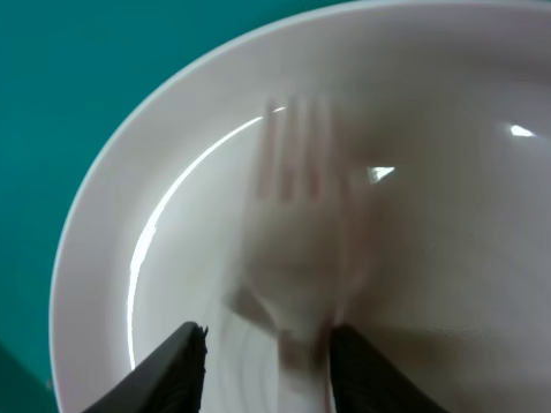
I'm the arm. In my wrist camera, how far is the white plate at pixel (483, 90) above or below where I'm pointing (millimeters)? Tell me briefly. Just 62 millimetres up.
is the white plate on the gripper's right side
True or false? True.
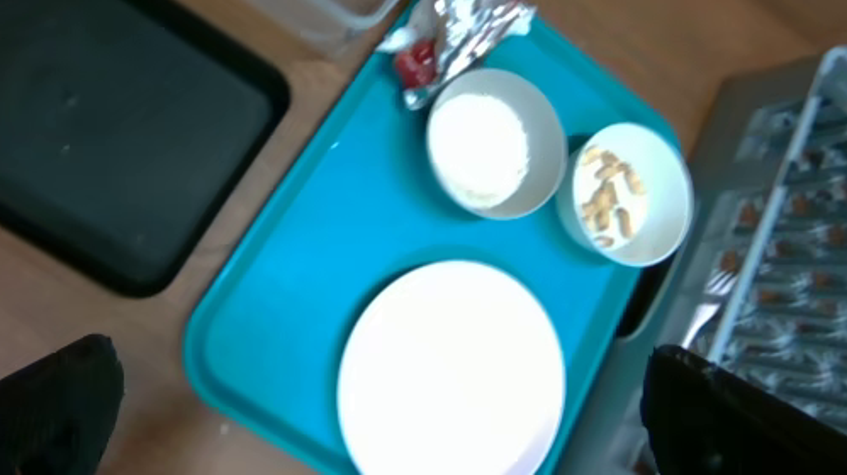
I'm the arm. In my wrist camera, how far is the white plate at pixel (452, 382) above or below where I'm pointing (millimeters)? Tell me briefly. Just 266 millimetres down.
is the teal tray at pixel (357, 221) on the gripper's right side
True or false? False.
